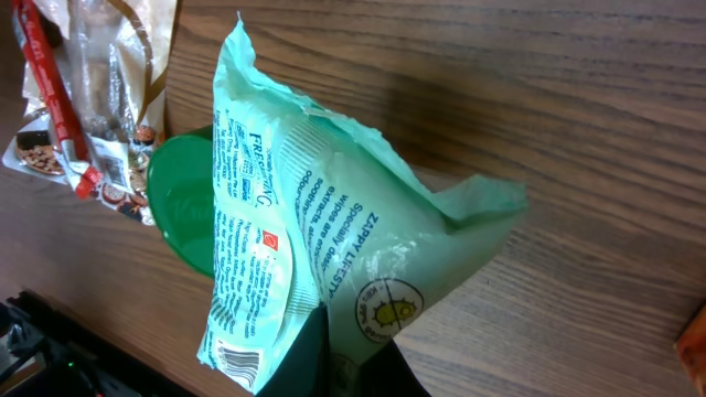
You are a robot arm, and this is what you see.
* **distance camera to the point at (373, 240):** 2.9 in
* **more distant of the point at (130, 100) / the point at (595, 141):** The point at (130, 100)
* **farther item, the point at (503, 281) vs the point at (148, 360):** The point at (148, 360)
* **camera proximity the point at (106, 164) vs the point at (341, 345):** The point at (341, 345)
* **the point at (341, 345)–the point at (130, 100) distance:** 9.0 in
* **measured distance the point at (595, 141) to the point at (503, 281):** 3.3 in
